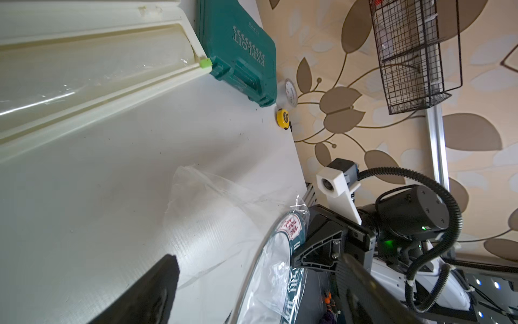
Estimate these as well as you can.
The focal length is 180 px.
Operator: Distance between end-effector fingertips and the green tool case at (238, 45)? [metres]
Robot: Approximately 0.436 m
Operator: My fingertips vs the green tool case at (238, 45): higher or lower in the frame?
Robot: Lower
